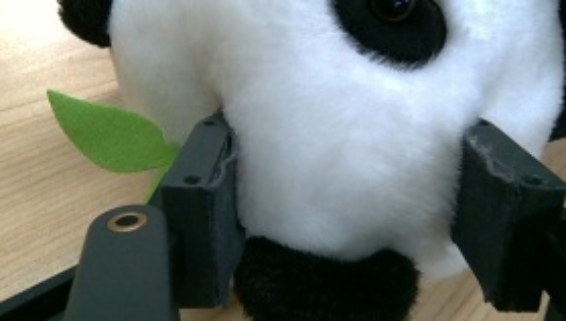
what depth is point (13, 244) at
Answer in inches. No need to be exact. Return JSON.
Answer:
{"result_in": 5}
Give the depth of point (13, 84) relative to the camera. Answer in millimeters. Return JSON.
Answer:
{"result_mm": 165}
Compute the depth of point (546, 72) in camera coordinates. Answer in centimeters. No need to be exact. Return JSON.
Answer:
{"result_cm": 11}
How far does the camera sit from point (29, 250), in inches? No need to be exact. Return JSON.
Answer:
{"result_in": 5}
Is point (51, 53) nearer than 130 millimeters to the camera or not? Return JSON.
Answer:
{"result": false}
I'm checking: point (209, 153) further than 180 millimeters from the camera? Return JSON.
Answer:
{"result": false}
